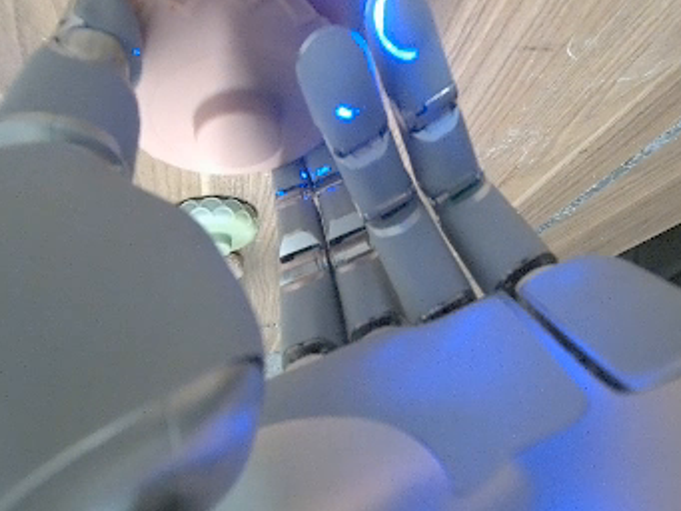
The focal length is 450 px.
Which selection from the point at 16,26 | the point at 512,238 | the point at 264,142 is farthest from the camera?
the point at 16,26

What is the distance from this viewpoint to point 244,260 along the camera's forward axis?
16.42 inches

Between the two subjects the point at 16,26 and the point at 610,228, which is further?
the point at 610,228

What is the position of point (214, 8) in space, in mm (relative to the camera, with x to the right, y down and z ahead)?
(-32, -59, 115)

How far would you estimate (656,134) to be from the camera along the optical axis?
0.333 m

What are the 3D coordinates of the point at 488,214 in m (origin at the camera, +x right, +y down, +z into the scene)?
(0.037, -0.009, 0.109)

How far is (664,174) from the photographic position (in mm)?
412

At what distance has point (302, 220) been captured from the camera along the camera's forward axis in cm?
14.6

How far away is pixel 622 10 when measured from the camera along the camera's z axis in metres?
0.208

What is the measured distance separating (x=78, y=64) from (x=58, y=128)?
1.7cm

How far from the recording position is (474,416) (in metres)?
0.065

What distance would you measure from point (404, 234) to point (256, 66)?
0.059m

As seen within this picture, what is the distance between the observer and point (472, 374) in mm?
69

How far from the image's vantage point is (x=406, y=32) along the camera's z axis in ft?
0.325

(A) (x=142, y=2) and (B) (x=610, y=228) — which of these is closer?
(A) (x=142, y=2)

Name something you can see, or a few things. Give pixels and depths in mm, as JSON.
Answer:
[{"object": "pink disc", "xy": [220, 78], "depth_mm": 121}]

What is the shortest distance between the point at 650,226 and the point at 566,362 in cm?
62.0
